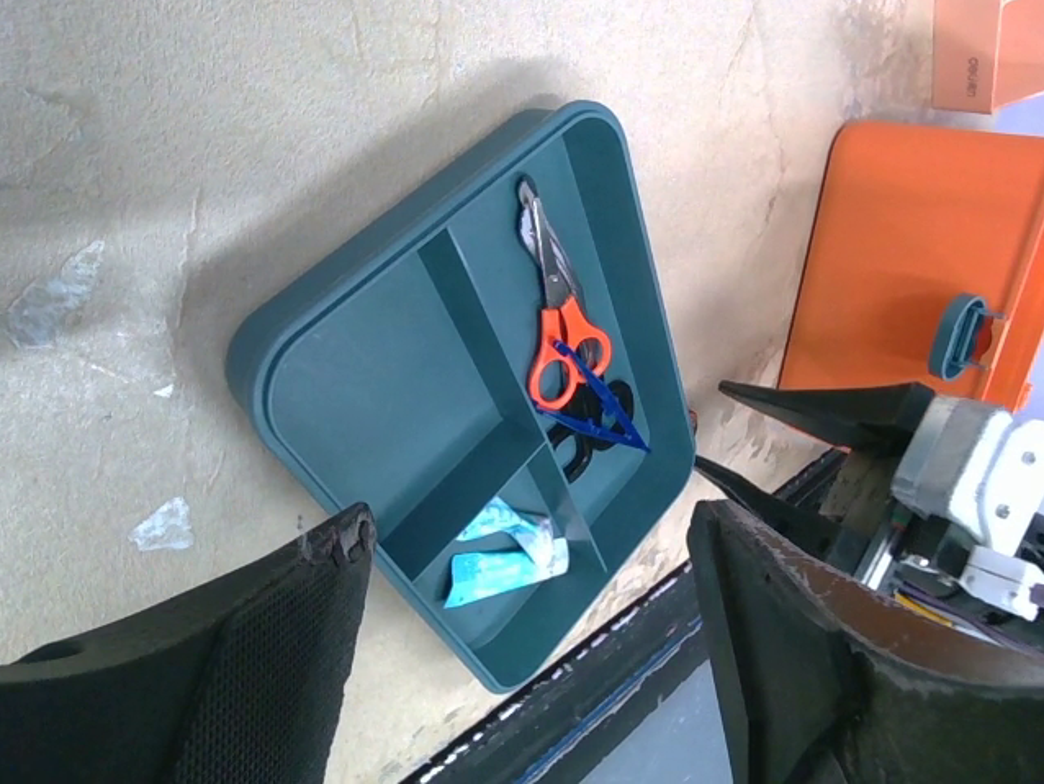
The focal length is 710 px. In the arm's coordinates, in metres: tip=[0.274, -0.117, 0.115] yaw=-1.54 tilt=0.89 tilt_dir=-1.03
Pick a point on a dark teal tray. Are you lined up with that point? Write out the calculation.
Dark teal tray: at (377, 359)
Where the gripper would land if lowered straight down: (300, 375)
Offset right in the picture ≈ 0.026 m
Offset up in the picture ≈ -0.003 m
Picture right, in the arm's axes = (cos(yaw), sin(yaw)) = (cos(-1.54), sin(-1.54)) = (0.031, -1.000)
Picture up, in the arm's axes = (-sin(yaw), cos(yaw)) = (1.000, 0.031)
Move = offset right × picture right + offset up × picture up = 0.026 × (0.031, -1.000) + (-0.003) × (1.000, 0.031) = (-0.002, -0.026) m
Goal = tip + move = (0.274, -0.117) + (-0.002, -0.026) = (0.272, -0.143) m
Length of the move = √((-0.002)² + (-0.026)²) = 0.026 m
Lined up (within 0.02 m)? 0.026 ≥ 0.02, so no
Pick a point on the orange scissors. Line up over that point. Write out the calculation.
Orange scissors: at (565, 324)
Where the gripper would land if lowered straight down: (300, 375)
Offset right in the picture ≈ 0.110 m
Offset up in the picture ≈ -0.011 m, ignoring height (the point only appears above the landing spot because of the viewpoint)
Picture right, in the arm's axes = (cos(yaw), sin(yaw)) = (cos(-1.54), sin(-1.54)) = (0.031, -1.000)
Picture up, in the arm's axes = (-sin(yaw), cos(yaw)) = (1.000, 0.031)
Move = offset right × picture right + offset up × picture up = 0.110 × (0.031, -1.000) + (-0.011) × (1.000, 0.031) = (-0.008, -0.110) m
Goal = tip + move = (0.274, -0.117) + (-0.008, -0.110) = (0.266, -0.227) m
Length of the move = √((-0.008)² + (-0.110)²) = 0.110 m
Lined up before the move (within 0.02 m)? 0.110 ≥ 0.02, so no
